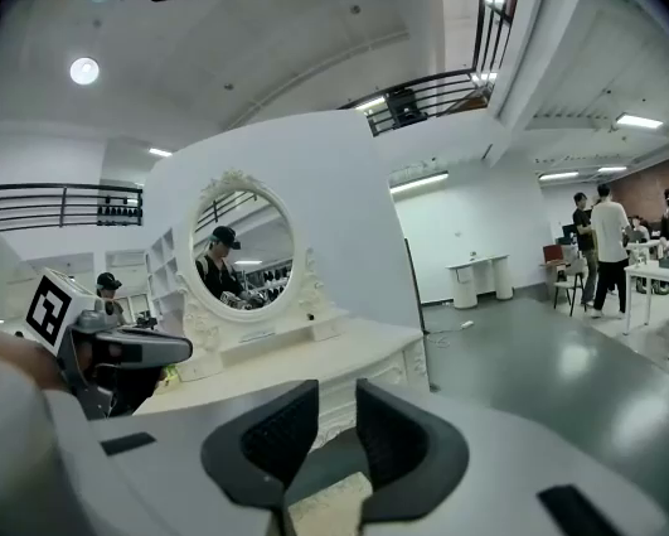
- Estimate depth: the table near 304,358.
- 0.61 m
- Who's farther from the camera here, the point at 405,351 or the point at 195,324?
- The point at 195,324
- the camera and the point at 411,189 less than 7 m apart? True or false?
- True
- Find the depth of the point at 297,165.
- 1.17 m
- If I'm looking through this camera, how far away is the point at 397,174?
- 3.21 m
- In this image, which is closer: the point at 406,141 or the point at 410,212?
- The point at 406,141
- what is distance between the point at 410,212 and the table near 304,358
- 3.71 m
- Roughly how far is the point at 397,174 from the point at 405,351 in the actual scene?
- 3.41 m
